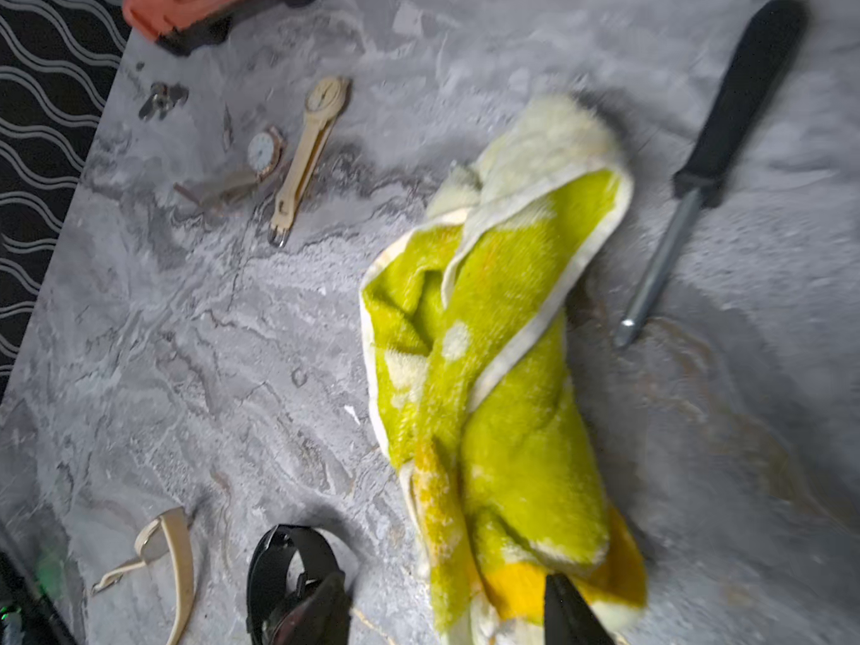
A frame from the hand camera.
Does the cloth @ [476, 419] lie left or right of the jaws?
(A) right
(B) left

(A)

From the fingertips, how far forward (along the gripper axis) is the cloth?
(A) 1.4 inches
(B) 0.7 inches
(C) 3.0 inches
(D) 6.4 inches

(C)

